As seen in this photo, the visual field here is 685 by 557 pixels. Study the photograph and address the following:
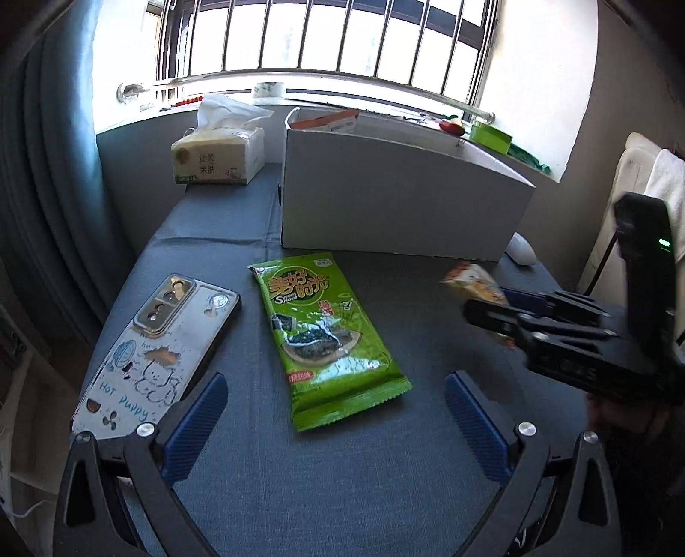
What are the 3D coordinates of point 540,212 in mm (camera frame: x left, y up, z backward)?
(-596, 249, -574)

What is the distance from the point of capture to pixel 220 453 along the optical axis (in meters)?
0.121

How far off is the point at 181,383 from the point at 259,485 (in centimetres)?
7.8

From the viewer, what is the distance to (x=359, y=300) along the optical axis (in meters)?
0.224

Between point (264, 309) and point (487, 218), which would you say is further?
point (487, 218)

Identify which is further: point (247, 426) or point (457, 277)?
point (457, 277)

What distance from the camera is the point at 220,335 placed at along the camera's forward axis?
0.173m

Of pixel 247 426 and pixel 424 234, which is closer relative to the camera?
pixel 247 426

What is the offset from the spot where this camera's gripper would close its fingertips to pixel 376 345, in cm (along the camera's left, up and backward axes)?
(-2.7, 0.2, -4.7)

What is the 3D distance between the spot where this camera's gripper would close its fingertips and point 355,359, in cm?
3.9

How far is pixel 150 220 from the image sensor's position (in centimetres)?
46.8

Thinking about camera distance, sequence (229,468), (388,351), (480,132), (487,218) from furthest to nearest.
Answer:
(480,132) → (487,218) → (388,351) → (229,468)

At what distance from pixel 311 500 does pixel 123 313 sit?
0.203 m

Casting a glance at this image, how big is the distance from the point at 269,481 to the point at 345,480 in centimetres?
4.3

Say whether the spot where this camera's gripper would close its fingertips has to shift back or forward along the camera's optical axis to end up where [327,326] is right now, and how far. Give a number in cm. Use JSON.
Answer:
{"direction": "forward", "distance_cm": 5.2}

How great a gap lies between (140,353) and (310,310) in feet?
0.427

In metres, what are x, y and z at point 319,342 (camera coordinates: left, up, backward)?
(0.012, -0.030, -0.171)

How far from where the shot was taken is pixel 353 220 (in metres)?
0.245

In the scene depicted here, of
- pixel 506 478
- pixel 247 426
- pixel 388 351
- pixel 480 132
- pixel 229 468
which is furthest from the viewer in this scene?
pixel 480 132

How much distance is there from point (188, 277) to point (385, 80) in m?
0.881

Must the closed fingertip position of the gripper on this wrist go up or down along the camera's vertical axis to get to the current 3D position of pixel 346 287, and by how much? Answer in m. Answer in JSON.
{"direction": "up", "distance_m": 0.043}

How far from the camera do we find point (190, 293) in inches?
7.34

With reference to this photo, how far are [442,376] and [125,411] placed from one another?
223 mm

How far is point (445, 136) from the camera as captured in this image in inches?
14.19

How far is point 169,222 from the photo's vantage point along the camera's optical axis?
10.57 inches

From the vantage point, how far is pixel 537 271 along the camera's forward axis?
32.5 cm

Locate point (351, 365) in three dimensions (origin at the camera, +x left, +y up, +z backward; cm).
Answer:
(-0.9, -4.3, -16.3)
